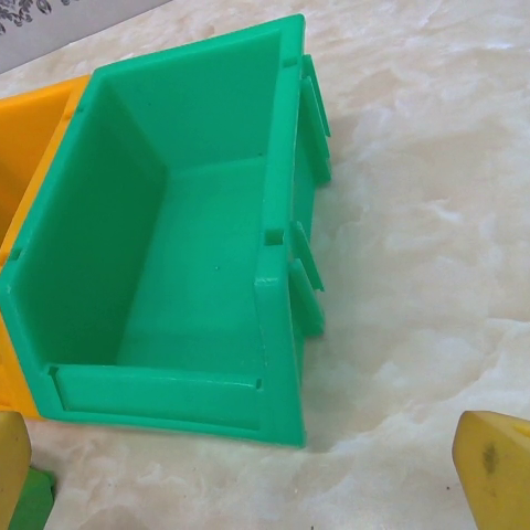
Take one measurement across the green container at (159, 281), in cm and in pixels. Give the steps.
Physical span: about 18.1 cm
Edges: (146, 426), (186, 46)
Span in pixels = sqrt((186 - 146)^2 + (426 - 46)^2) = 382 px
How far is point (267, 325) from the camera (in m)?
0.14
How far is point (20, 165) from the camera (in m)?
0.31
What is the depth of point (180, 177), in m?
0.29
